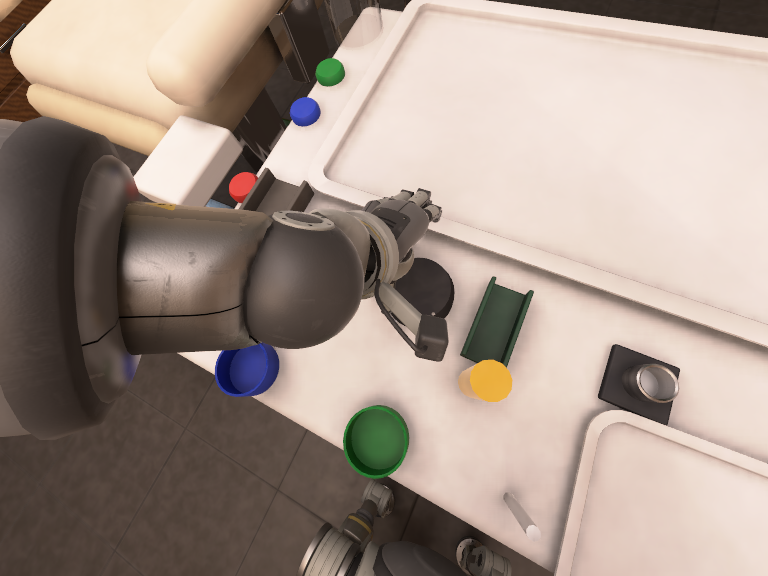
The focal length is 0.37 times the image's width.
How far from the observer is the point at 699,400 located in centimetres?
35.2

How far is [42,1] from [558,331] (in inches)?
112.54

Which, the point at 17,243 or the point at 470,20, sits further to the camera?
the point at 470,20

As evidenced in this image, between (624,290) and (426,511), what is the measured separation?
985mm

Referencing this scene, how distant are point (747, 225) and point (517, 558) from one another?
1.06 metres

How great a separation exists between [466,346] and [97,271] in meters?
0.35

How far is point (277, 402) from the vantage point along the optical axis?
1.385 ft

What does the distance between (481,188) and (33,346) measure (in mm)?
483

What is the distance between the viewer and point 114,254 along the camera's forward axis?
10.4 centimetres

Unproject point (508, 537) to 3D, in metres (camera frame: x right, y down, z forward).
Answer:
(0.137, 0.275, 0.341)

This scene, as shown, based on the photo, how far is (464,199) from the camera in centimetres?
46.5

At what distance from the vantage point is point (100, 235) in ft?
0.32

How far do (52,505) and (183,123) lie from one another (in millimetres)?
1572

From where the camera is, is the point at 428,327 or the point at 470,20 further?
the point at 470,20

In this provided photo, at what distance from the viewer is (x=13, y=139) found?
85mm

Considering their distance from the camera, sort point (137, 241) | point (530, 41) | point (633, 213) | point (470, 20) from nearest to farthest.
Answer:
1. point (137, 241)
2. point (633, 213)
3. point (530, 41)
4. point (470, 20)

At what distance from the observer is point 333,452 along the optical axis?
1.11m

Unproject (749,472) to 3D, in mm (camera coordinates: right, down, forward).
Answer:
(379, 192, 321)

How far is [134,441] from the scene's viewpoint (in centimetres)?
123.1

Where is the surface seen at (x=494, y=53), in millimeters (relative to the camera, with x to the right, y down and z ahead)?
(195, -413, 545)

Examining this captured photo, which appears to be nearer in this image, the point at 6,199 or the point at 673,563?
the point at 6,199

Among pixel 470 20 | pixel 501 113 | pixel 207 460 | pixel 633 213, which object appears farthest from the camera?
pixel 207 460

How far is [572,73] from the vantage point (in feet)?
1.66
